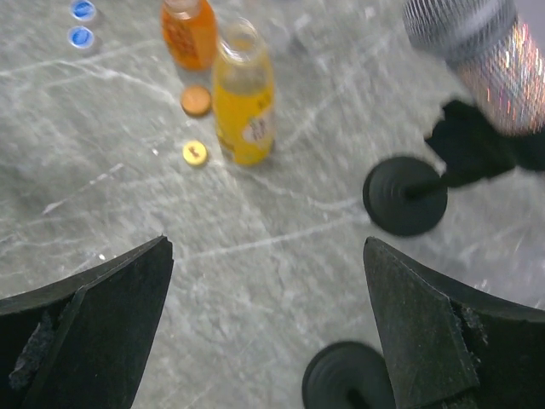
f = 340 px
> Please report the distance between the lens and the surface at 429,349. (in inches) Round it.
3
> Distance of the surface at 476,250 from camera < 10 inches? True or false?
false
> Compare the surface at 48,104 with the surface at 436,291: which one is closer to the camera?
surface at 436,291
> How far into the scene is the surface at 104,341, counting from the camera? (in inches) Round it.
4
